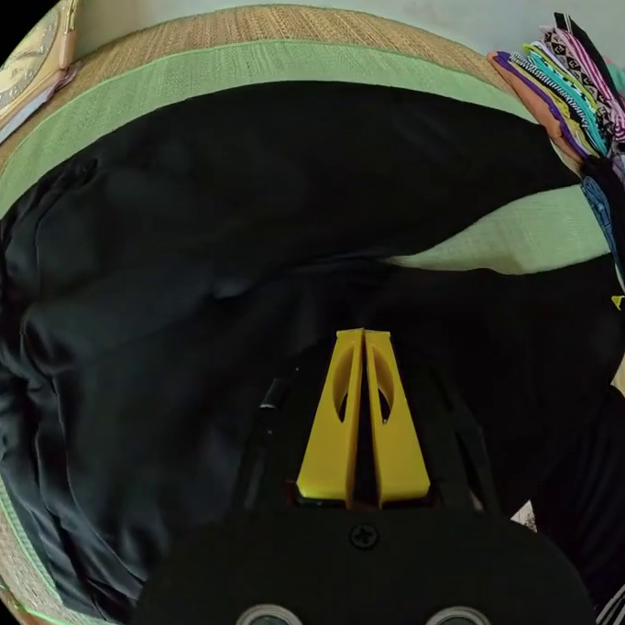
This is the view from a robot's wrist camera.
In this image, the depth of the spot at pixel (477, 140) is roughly 0.27m.
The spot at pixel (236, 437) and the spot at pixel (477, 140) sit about 0.44m from each other.
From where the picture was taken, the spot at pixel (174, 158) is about 0.20m away.
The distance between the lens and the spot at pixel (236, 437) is 0.15m.
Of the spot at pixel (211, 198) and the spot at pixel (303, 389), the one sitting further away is the spot at pixel (211, 198).
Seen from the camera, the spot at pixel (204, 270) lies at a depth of 0.17m.
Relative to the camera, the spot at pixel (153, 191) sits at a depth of 0.19m.
